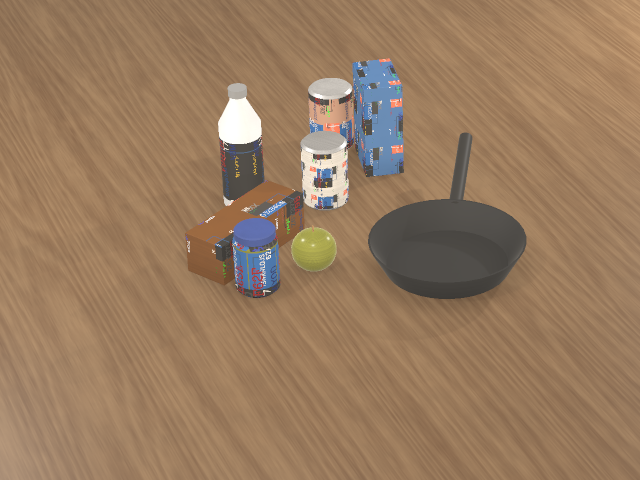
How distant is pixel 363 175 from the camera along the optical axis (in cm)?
315.7

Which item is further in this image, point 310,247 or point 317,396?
point 310,247

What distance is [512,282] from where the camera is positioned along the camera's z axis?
9.402 ft

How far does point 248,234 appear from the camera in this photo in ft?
9.22

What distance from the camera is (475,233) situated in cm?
298.0

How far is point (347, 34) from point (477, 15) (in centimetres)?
25.9

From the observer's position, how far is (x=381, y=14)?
3.69m

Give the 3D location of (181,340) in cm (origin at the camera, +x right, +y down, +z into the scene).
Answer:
(-20.1, 14.6, 276.8)

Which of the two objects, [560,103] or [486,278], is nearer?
[486,278]

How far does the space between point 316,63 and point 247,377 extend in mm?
985

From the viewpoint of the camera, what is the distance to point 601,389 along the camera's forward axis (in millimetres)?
2629

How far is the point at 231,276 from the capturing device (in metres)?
2.89

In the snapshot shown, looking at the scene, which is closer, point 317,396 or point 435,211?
point 317,396

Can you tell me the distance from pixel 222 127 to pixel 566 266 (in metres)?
0.58

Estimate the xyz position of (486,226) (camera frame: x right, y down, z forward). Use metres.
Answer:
(0.259, -0.021, 2.970)

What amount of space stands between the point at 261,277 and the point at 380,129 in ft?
1.34

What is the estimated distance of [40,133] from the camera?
10.909ft
